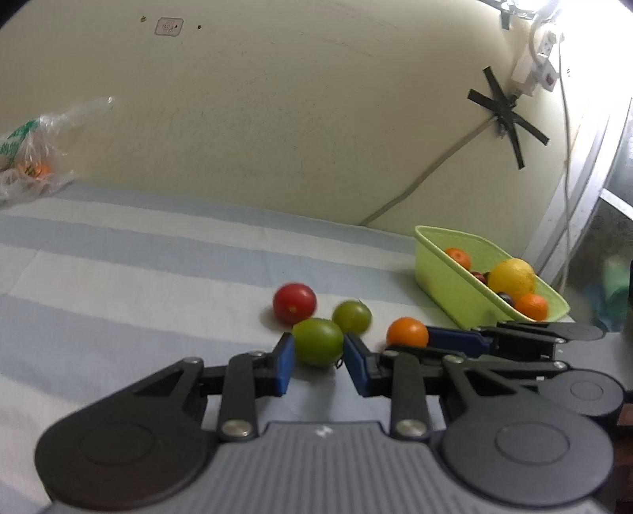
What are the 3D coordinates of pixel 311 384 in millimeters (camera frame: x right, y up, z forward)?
(-7, -66, 165)

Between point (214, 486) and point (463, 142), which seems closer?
point (214, 486)

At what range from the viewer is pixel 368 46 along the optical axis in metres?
0.293

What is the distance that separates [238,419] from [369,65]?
0.397 metres

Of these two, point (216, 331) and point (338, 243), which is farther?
point (338, 243)

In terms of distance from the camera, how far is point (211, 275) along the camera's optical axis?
22.4 centimetres

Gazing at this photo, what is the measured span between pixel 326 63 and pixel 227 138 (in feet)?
0.511

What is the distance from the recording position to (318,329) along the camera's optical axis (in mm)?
161

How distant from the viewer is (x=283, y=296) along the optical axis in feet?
0.628

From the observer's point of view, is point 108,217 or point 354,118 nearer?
point 108,217

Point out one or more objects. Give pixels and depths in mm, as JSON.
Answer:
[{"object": "red tomato", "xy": [295, 303], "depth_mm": 190}, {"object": "striped cloth", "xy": [119, 277], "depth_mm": 184}, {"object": "green tomato", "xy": [317, 342], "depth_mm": 159}]

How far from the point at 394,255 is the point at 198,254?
23.8 centimetres

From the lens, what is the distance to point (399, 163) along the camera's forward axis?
40.2cm

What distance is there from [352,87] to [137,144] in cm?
28.4

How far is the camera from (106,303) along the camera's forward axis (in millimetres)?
159

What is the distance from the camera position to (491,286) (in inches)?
11.58

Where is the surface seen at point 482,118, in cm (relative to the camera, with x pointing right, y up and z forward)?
(25.5, 24.8, 37.9)

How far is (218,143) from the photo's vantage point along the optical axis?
32.9 centimetres
